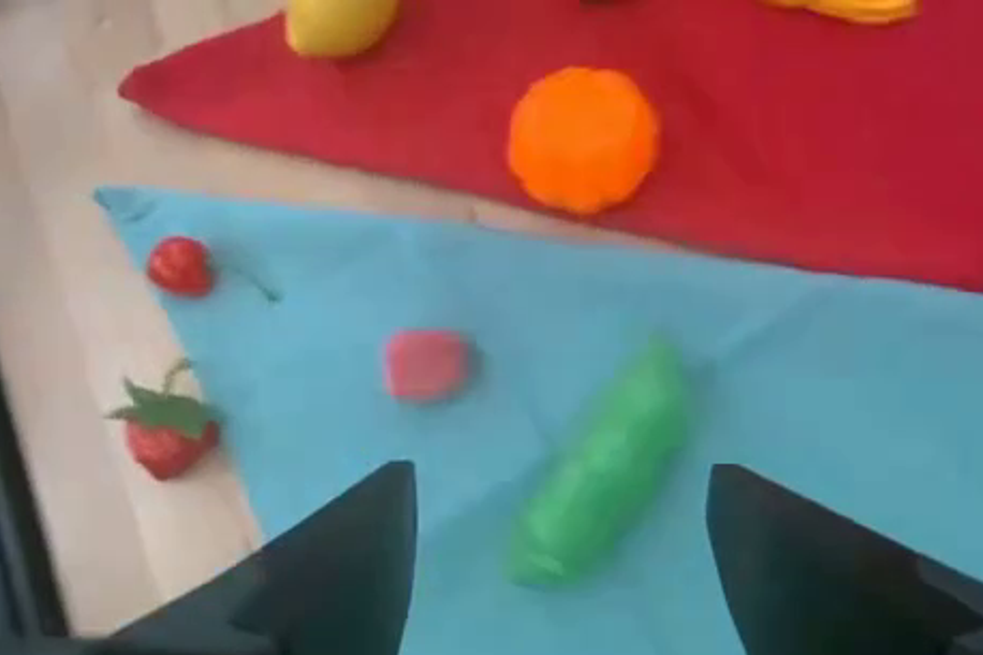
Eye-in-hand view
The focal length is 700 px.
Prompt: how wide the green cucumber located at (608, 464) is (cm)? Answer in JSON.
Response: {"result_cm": 3.4}

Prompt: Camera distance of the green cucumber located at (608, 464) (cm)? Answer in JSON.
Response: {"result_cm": 22.0}

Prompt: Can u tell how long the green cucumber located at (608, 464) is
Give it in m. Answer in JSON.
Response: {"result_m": 0.090}

